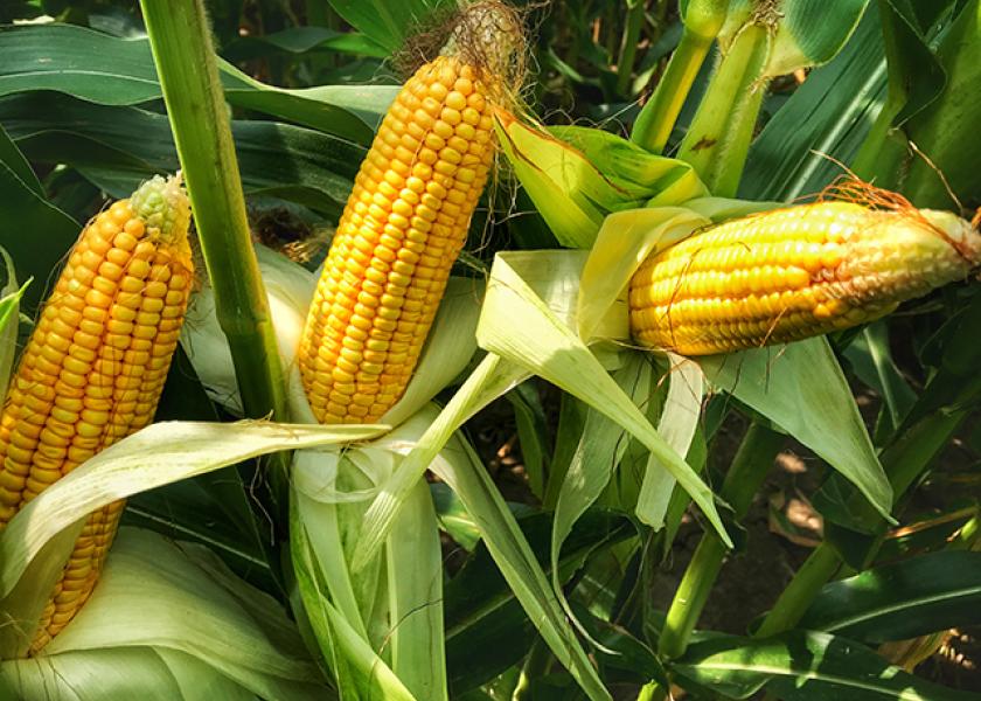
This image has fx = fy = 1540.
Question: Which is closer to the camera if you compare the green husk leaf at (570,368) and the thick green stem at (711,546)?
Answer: The green husk leaf

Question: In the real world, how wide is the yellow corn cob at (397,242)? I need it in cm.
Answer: 5.0 cm

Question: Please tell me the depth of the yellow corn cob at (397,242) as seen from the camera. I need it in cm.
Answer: 65.0 cm

